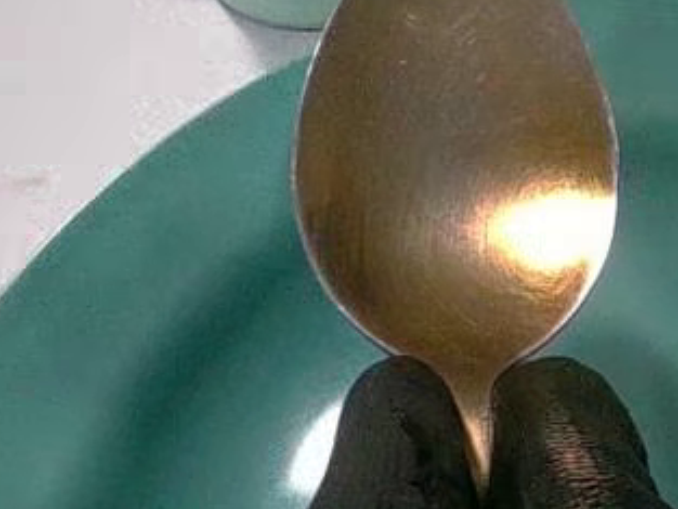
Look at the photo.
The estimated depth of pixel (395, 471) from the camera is 0.072 metres.
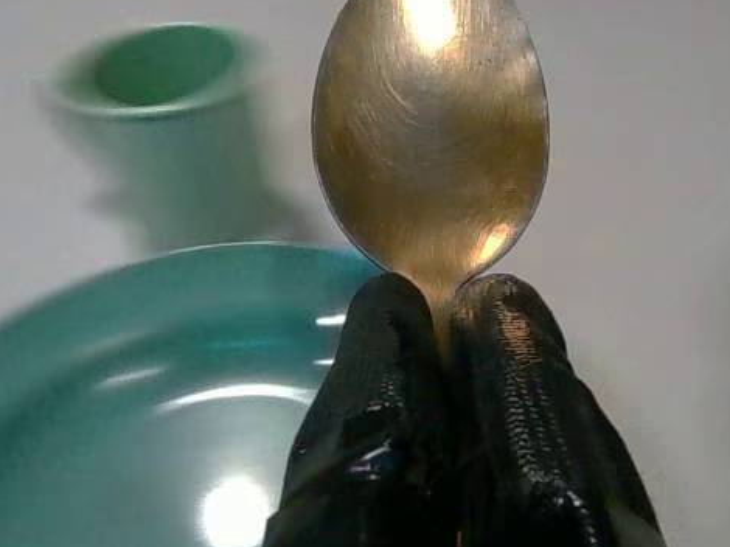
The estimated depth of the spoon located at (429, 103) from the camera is 0.112 metres.
